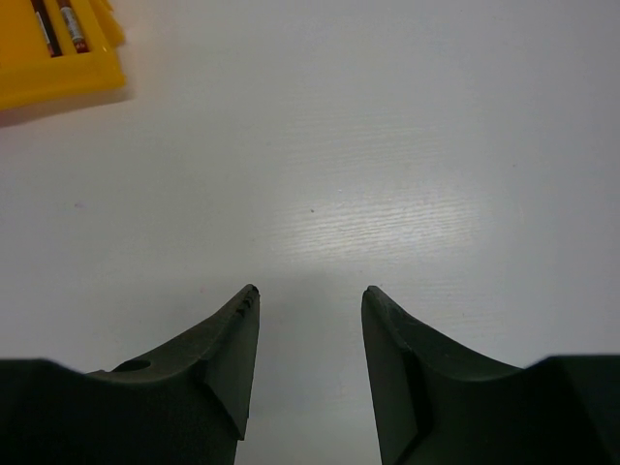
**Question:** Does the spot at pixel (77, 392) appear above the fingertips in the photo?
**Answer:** no

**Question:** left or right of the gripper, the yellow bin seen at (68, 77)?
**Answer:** left

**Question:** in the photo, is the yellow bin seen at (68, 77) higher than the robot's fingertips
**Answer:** yes

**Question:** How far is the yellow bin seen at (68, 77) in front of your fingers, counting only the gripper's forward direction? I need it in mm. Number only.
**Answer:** 207

